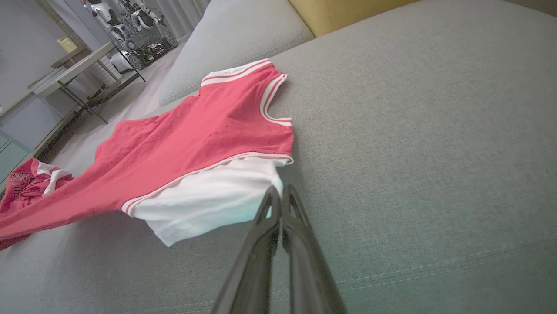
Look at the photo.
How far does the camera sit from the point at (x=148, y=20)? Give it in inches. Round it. The depth is 108 in.
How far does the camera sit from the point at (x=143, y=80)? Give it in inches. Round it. The depth is 91 in.
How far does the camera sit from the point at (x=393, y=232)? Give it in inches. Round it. The depth is 7 in.
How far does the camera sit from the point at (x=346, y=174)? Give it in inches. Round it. The depth is 9 in.
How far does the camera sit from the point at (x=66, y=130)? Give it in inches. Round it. The depth is 93 in.
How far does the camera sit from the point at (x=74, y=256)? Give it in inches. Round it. The depth is 12 in.
